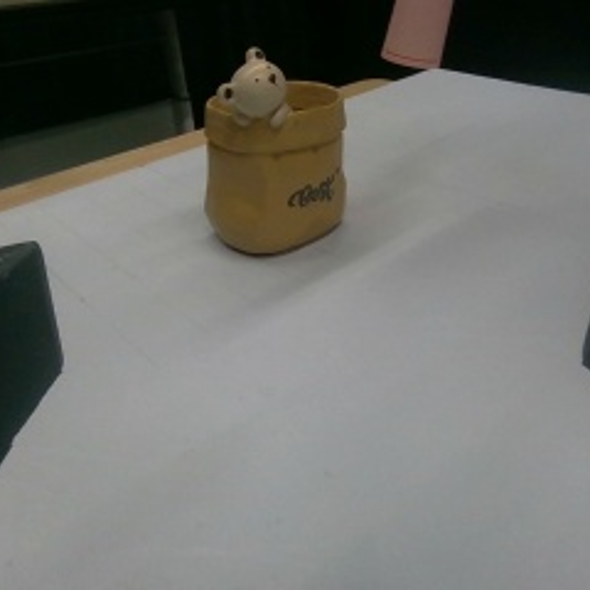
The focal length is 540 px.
Query: Please determine how far apart the little pot at (276, 165) and the cream bear at (251, 92) are. Measure in inches.
Result: 1.6in
Query: What does the little pot at (276, 165) measure across? Measure in inches.
Result: 2.9in
